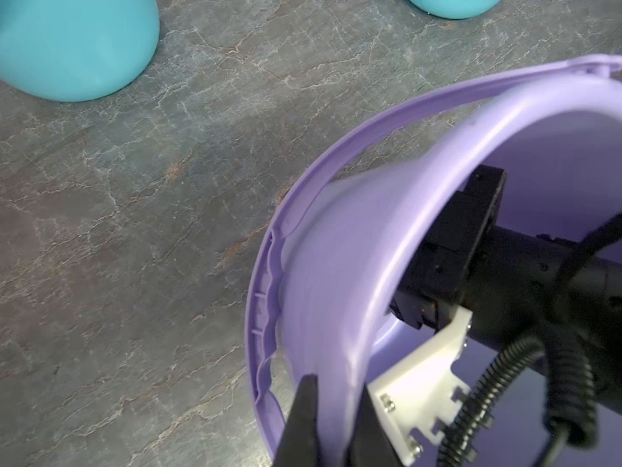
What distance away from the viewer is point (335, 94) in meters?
0.339

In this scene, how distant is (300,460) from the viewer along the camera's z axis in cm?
6.6

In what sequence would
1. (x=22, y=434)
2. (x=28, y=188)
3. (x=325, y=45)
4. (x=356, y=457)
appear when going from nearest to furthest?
1. (x=356, y=457)
2. (x=22, y=434)
3. (x=28, y=188)
4. (x=325, y=45)

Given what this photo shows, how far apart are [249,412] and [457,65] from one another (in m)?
0.430

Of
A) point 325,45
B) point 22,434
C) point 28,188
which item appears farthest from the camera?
point 325,45

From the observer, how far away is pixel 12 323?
276 mm

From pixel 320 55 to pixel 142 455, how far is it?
415 millimetres

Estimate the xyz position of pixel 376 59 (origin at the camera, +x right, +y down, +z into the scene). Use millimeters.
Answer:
(81, -200, 352)

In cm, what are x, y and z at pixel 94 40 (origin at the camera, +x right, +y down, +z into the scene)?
(-18.4, -15.4, 25.5)

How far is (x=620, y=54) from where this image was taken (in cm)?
38.3

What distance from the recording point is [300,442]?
0.070 meters

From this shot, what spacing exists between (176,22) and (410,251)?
0.401 metres

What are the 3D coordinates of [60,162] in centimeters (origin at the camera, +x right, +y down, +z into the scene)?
(-25.0, -6.7, 30.5)

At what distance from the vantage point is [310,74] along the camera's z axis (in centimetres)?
34.2

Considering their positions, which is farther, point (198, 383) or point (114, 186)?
point (114, 186)

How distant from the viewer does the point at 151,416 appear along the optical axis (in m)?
0.267

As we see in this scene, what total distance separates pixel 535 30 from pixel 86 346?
0.624 m

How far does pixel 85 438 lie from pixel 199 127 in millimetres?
283

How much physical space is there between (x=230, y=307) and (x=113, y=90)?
24.2cm

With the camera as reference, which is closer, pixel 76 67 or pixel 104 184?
pixel 76 67

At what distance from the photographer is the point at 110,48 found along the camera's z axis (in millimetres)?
273

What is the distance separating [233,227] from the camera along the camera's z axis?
30.2 centimetres

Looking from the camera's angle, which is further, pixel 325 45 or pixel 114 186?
pixel 325 45
